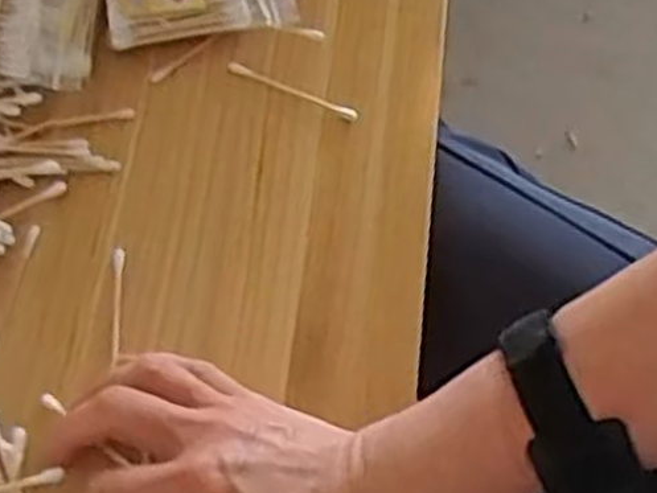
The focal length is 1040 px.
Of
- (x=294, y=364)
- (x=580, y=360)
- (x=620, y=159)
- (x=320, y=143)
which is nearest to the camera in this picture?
(x=580, y=360)

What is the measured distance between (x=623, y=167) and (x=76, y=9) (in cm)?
73.5

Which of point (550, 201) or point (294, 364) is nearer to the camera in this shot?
point (294, 364)

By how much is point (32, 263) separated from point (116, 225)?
4.3cm

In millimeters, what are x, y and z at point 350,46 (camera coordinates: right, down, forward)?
(12, -106, 551)

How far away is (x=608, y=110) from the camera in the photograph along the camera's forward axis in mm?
1140

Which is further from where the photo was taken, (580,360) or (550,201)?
(550,201)

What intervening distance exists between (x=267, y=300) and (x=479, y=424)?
0.146m

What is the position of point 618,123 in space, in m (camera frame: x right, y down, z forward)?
(0.315, -0.134, 1.133)

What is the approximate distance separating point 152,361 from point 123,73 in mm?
162

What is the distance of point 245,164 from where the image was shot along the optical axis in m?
0.529

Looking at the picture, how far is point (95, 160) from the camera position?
0.512 metres

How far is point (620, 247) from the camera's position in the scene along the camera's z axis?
0.524m

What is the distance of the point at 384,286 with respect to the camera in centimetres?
51.0

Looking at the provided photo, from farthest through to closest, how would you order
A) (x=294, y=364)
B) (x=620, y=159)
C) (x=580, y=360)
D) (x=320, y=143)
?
(x=620, y=159), (x=320, y=143), (x=294, y=364), (x=580, y=360)

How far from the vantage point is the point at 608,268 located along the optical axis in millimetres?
518

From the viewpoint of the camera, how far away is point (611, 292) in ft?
1.226

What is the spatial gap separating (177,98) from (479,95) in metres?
0.649

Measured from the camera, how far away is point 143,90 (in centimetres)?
53.3

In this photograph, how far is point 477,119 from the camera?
3.694 feet

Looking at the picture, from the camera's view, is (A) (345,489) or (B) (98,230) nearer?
(A) (345,489)

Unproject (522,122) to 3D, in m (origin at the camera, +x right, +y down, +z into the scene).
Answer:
(0.210, -0.135, 1.128)

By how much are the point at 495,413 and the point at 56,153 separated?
25.6 centimetres
